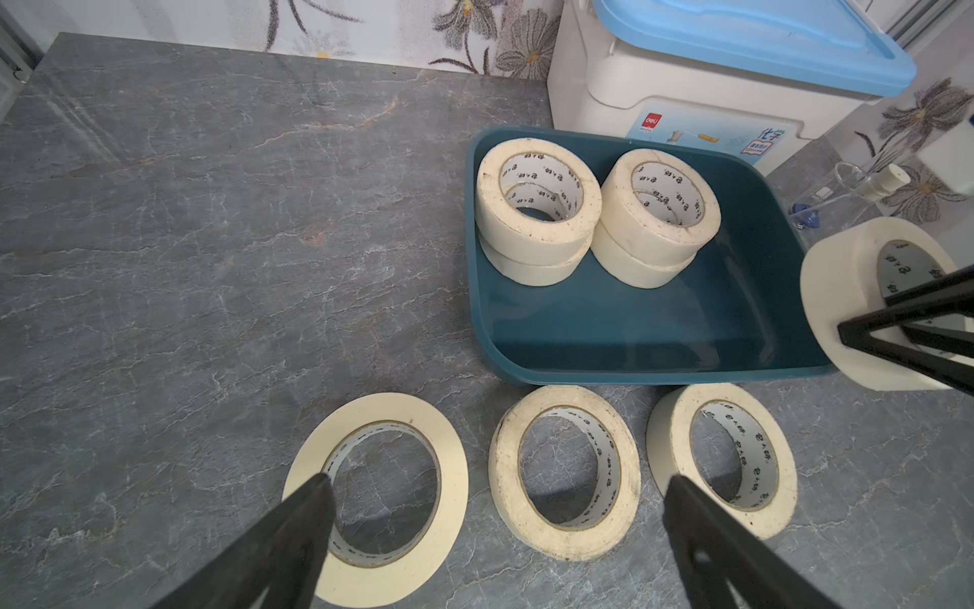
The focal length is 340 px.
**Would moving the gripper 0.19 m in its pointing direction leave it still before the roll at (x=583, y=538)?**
No

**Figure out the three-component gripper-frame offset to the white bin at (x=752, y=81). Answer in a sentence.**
Expressed in the hand's own frame, the displacement to the white bin is 0.242 m right, 0.117 m up and 0.309 m forward.

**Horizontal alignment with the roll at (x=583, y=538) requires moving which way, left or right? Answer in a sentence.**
In the photo, the roll at (x=583, y=538) is found to the right of the gripper.

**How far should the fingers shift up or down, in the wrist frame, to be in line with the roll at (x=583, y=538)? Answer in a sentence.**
In tool coordinates, the vertical delta from the gripper's pointing axis to the roll at (x=583, y=538) is 0.153 m down.

